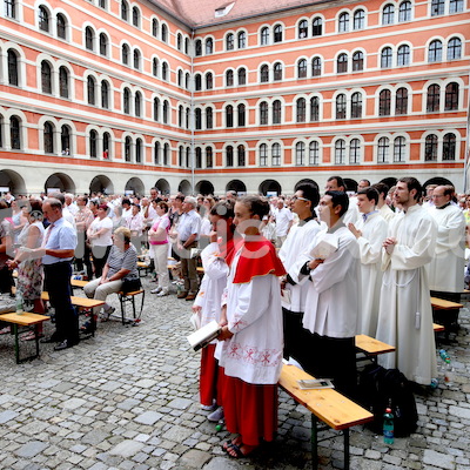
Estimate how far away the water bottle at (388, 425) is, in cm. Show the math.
Edges: (388, 407), (388, 444)
Physical span ≈ 33.1 cm
Apparent span = 444 - 407 = 37 px
Focal length ≈ 430 px
Depth = focal length * physical span / apparent span = 430 * 33.1 / 37 = 384.7 cm
